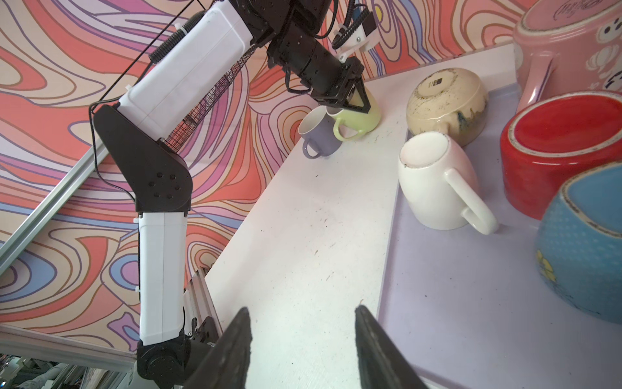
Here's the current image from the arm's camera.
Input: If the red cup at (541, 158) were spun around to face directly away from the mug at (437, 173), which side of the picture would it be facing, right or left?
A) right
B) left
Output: A
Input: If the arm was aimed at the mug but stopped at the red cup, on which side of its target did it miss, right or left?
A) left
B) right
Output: B
